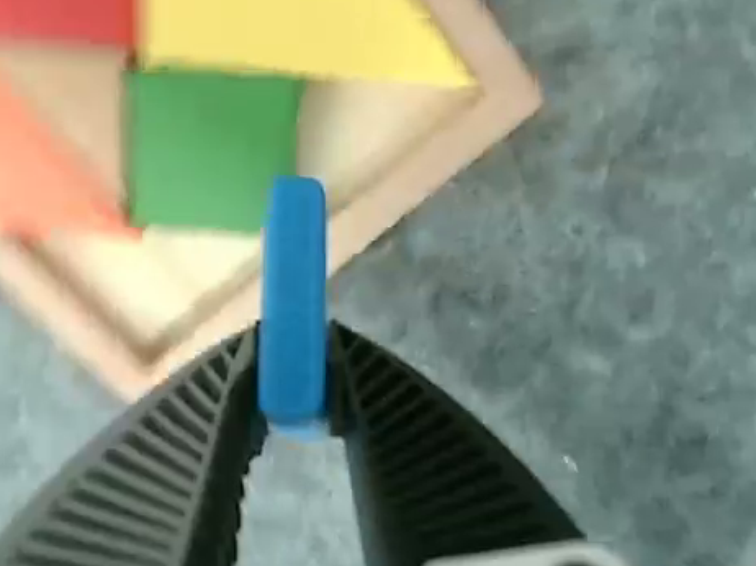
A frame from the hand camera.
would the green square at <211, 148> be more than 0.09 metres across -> no
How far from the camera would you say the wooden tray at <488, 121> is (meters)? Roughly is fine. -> about 0.16 metres
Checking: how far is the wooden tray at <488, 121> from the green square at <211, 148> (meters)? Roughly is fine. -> about 0.06 metres
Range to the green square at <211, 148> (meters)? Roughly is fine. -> about 0.16 metres
